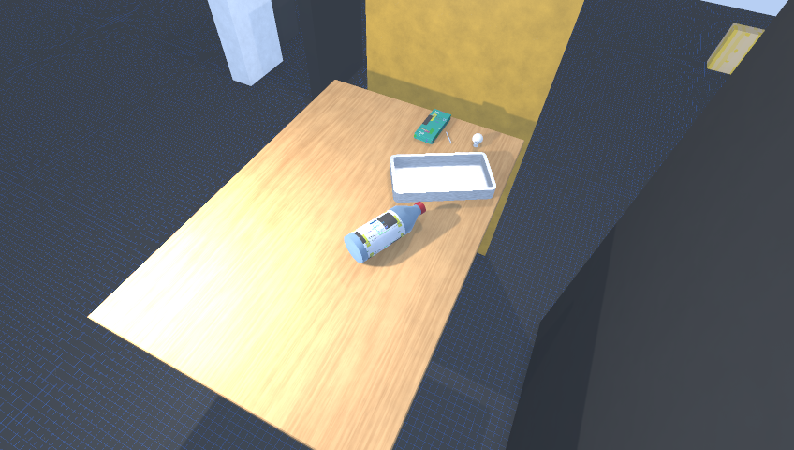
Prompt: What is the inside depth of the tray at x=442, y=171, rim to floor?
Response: 26 mm

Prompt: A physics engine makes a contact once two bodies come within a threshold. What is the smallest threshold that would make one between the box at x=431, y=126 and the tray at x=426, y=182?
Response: 73 mm

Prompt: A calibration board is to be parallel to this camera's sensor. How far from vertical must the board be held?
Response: 52 degrees

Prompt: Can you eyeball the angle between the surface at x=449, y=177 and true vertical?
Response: 90 degrees

